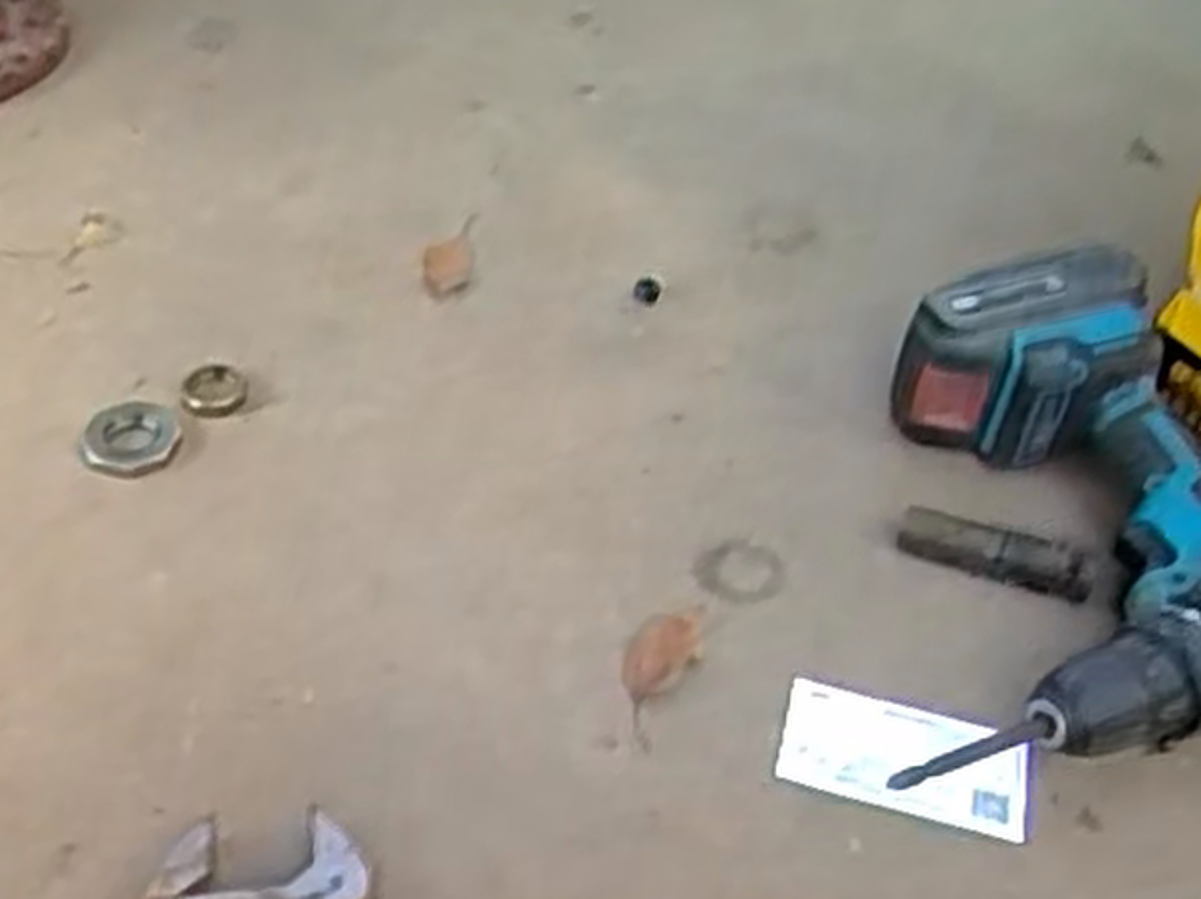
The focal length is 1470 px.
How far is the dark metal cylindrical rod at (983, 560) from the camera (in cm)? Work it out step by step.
Endpoints: (899, 525), (1093, 578)
True span ≈ 8.5 cm
Span in pixels = √((1093 − 899)² + (578 − 525)²) = 201 px
Depth = focal length × true span ÷ span in pixels = 1470 × 8.5 ÷ 201 = 62.2 cm
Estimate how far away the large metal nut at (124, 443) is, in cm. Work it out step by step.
Endpoints: (80, 439), (182, 439)
True span ≈ 5.0 cm
Span in pixels = 182 − 80 = 102 px
Depth = focal length × true span ÷ span in pixels = 1470 × 5.0 ÷ 102 = 72.1 cm
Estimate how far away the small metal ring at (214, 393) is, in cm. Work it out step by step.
Endpoints: (180, 390), (249, 390)
True span ≈ 3.4 cm
Span in pixels = 249 − 180 = 69 px
Depth = focal length × true span ÷ span in pixels = 1470 × 3.4 ÷ 69 = 72.4 cm
